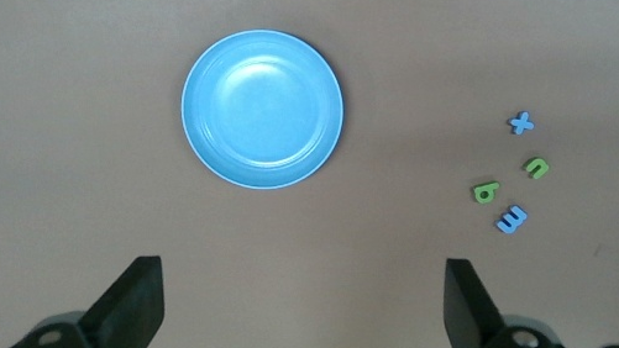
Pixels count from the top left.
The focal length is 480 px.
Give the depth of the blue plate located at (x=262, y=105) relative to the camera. Maybe 61.0 centimeters.
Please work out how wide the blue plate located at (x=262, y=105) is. 19.9 centimeters wide.
